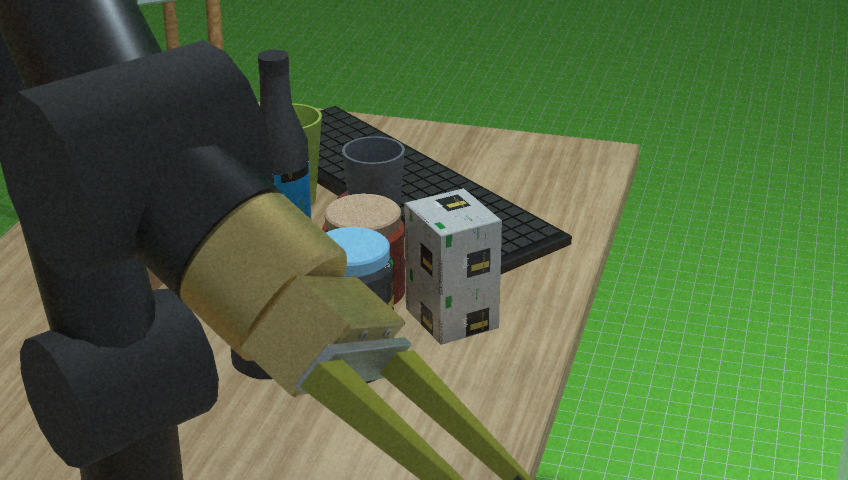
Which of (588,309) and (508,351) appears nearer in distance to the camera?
(508,351)

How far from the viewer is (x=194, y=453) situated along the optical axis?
4.107ft

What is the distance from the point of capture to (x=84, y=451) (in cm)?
97.6

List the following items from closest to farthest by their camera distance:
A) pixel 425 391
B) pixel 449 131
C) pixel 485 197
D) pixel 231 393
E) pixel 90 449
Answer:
pixel 425 391, pixel 90 449, pixel 231 393, pixel 485 197, pixel 449 131

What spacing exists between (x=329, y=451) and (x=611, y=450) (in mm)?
1080

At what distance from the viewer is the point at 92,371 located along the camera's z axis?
38.13 inches

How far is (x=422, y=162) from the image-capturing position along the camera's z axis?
1.701m

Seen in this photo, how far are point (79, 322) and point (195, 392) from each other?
0.313 ft

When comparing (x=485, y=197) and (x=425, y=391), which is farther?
(x=485, y=197)

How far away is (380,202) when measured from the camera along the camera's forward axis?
1.442 metres

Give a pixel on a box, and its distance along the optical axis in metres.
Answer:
(452, 265), 1.359 metres

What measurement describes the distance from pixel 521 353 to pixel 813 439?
1.054m

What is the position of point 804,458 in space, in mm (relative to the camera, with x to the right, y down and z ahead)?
(585, 336, 2238)

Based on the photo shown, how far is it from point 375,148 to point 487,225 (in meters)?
0.229

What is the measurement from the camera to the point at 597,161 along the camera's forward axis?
68.51 inches

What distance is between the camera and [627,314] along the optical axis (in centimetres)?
259.9

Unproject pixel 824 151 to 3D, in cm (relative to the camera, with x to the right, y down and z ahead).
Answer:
(87.2, -19.3, 317.2)

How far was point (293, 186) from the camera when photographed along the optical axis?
4.820ft
